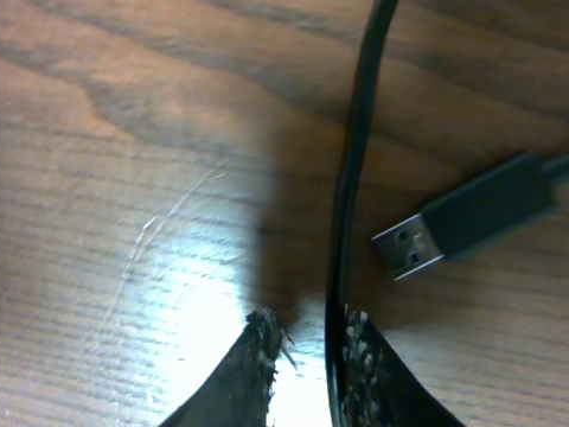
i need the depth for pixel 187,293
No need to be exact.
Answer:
The camera sees pixel 187,293 at a depth of 11 cm.
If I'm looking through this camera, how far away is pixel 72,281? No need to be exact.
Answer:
Measured from the camera, pixel 72,281 is 11 cm away.
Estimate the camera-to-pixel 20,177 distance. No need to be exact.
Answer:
The z-distance from the camera to pixel 20,177 is 11 cm.
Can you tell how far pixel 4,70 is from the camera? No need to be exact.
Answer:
The estimated depth of pixel 4,70 from the camera is 10 cm.
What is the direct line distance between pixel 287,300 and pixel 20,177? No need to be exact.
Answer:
In the real scene, pixel 287,300 and pixel 20,177 are separated by 8 cm, point to point.
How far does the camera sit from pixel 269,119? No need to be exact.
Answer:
The z-distance from the camera to pixel 269,119 is 10 cm.
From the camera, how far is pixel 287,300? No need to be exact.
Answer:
The z-distance from the camera to pixel 287,300 is 10 cm.
